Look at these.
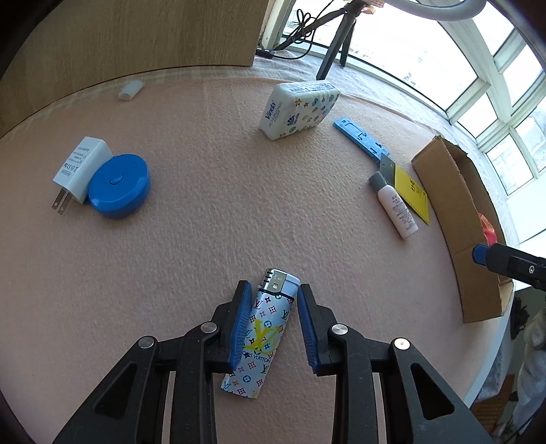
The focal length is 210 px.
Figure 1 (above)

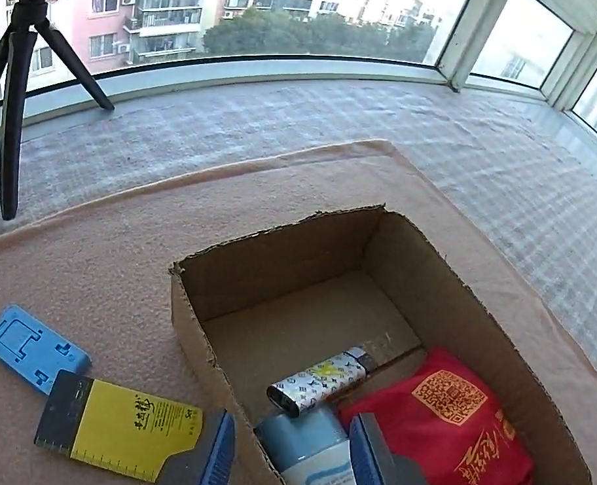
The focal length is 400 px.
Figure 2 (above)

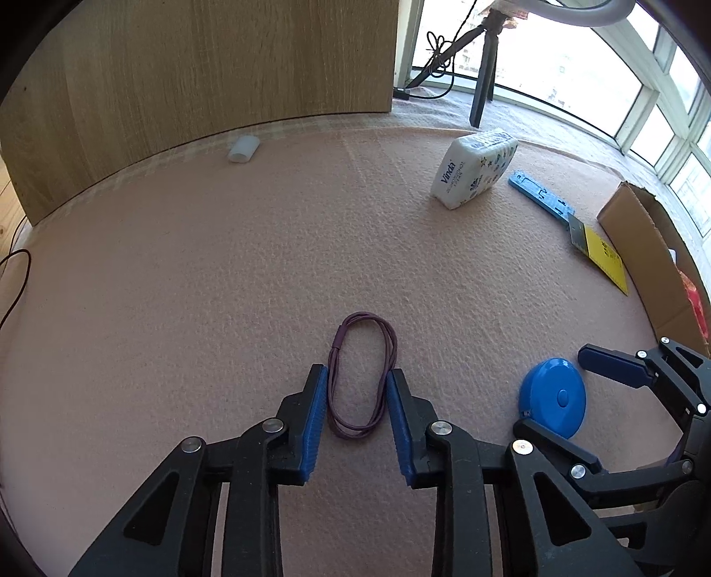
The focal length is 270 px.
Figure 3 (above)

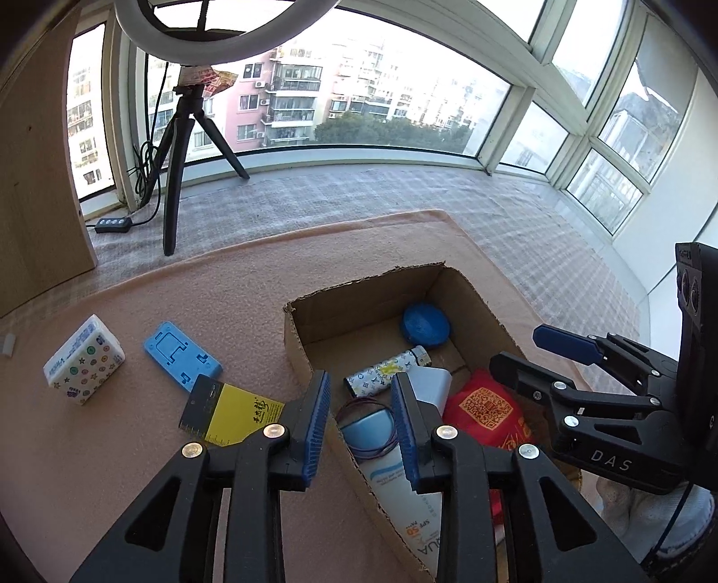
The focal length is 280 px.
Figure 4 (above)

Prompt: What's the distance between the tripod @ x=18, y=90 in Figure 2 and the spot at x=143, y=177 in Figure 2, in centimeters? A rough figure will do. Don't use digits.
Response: fourteen centimetres

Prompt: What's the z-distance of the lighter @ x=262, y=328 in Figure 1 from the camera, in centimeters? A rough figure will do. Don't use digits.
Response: eleven centimetres

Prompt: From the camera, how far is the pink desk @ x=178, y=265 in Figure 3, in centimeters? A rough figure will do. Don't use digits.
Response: fifteen centimetres

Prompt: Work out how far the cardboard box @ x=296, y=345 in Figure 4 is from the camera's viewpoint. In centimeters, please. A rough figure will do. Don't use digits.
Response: eighteen centimetres

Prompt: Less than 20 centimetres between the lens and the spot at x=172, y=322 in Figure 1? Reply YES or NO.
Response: YES

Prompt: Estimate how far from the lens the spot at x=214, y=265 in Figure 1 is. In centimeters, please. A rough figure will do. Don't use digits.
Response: thirteen centimetres

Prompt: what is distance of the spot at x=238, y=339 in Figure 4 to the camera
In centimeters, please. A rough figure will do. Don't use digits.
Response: twenty-three centimetres

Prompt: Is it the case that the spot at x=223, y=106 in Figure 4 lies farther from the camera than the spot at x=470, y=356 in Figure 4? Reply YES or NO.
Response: YES

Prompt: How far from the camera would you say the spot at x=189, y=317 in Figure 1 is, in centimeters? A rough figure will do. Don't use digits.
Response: eleven centimetres

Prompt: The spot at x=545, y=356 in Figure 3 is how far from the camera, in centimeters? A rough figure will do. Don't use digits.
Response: fourteen centimetres

